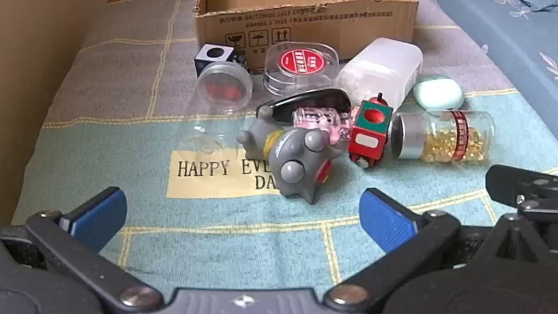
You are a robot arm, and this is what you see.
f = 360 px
1. If the red toy train tows the small black-and-white cube @ column 213, row 57 behind it, which way is the pair heading in the image, right or left?
Right.
2. To help someone find the small black-and-white cube @ column 213, row 57, should I tell them to look right of the red toy train in the image?
No.
